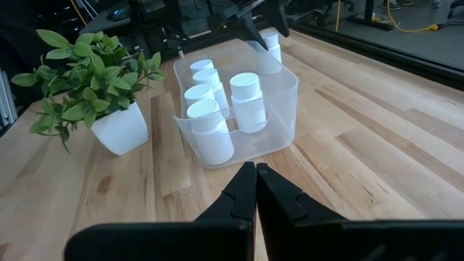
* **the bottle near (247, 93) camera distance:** 0.28m
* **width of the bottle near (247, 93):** 0.03m
